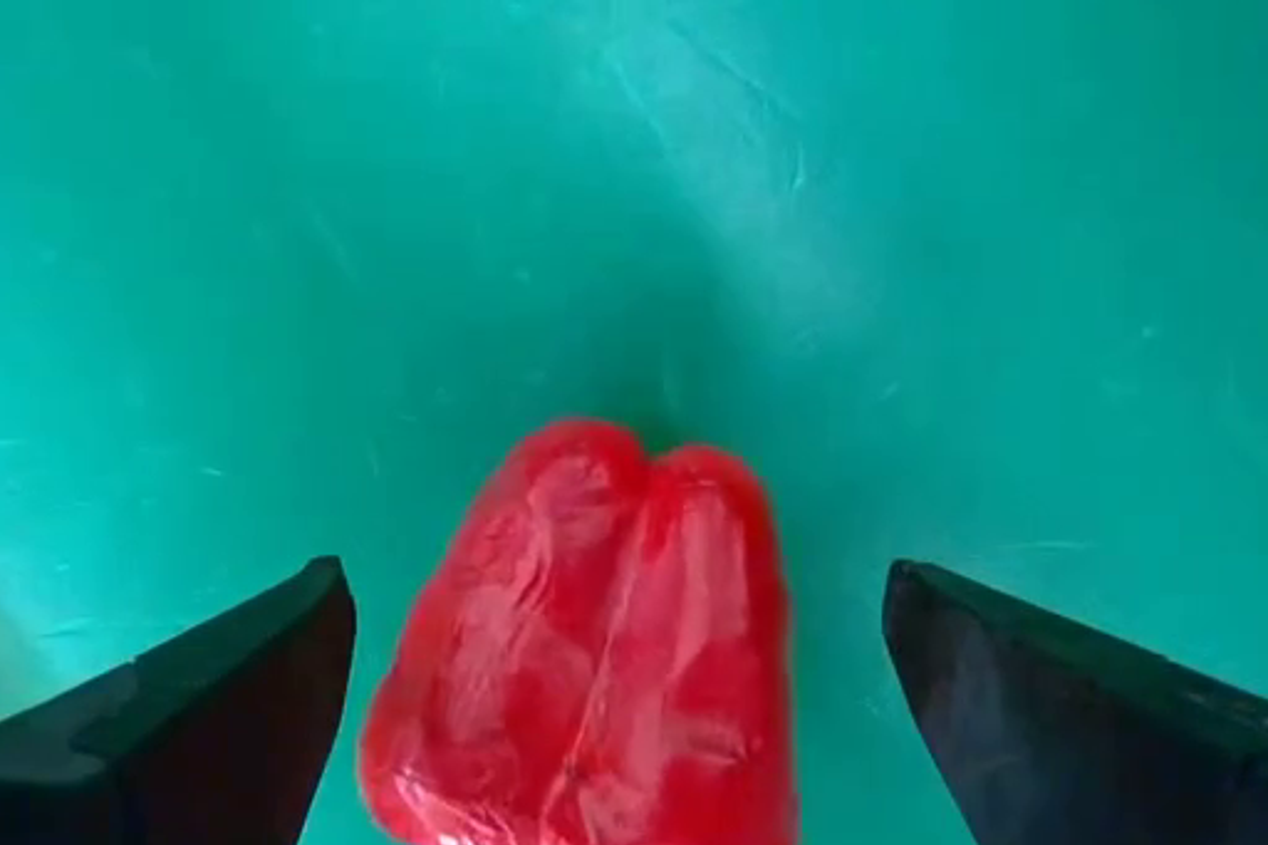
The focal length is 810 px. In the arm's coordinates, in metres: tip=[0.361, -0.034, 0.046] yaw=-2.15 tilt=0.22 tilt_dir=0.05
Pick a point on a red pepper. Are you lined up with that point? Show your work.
Red pepper: at (590, 672)
Going straight down, the gripper lands at: (626, 588)
Gap right in the picture ≈ -0.005 m
Gap up in the picture ≈ -0.010 m
Picture right, in the arm's axes = (cos(yaw), sin(yaw)) = (cos(-2.15), sin(-2.15)) = (-0.547, -0.837)
Picture up, in the arm's axes = (-sin(yaw), cos(yaw)) = (0.837, -0.547)
Move = gap right × picture right + gap up × picture up = -0.005 × (-0.547, -0.837) + (-0.010) × (0.837, -0.547) = (-0.006, 0.010) m
Target = tip + move = (0.361, -0.034) + (-0.006, 0.010) = (0.355, -0.024) m
Distance to move = √((-0.006)² + 0.010²) = 0.012 m
Lined up (within 0.02 m)? 0.012 < 0.02, so yes
